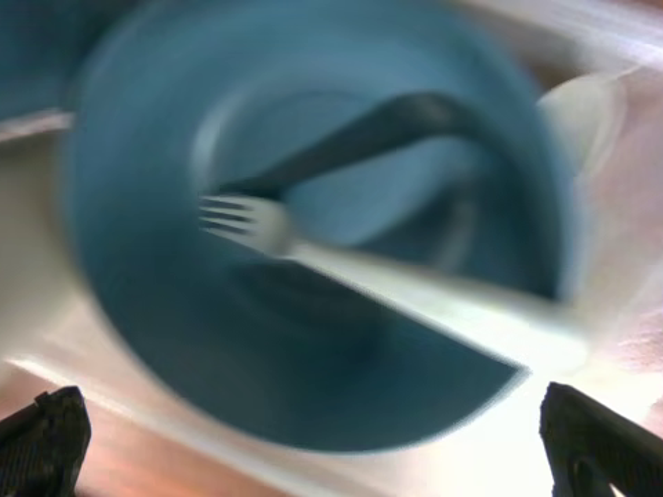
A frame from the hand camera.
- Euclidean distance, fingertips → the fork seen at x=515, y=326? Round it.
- I estimate 3 inches.
